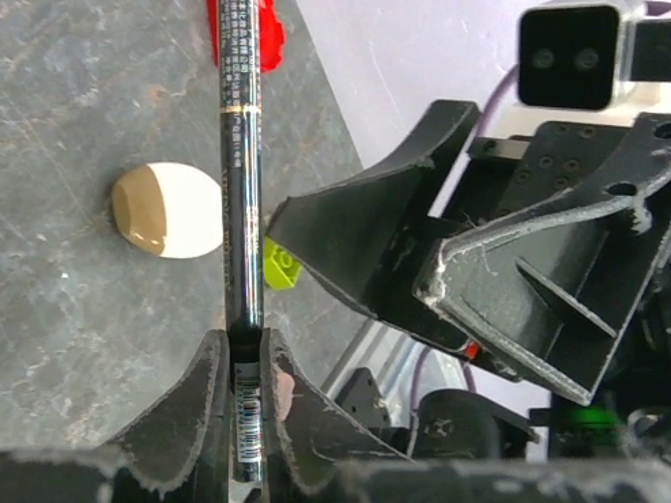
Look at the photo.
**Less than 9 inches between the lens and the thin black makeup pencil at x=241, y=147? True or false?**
true

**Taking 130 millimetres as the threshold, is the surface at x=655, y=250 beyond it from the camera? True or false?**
true

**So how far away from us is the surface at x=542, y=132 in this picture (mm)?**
about 249 millimetres

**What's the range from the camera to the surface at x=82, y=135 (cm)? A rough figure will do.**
about 33 centimetres

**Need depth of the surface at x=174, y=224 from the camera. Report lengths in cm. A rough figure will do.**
about 35 centimetres

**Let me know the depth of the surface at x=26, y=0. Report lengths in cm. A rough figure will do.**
about 32 centimetres

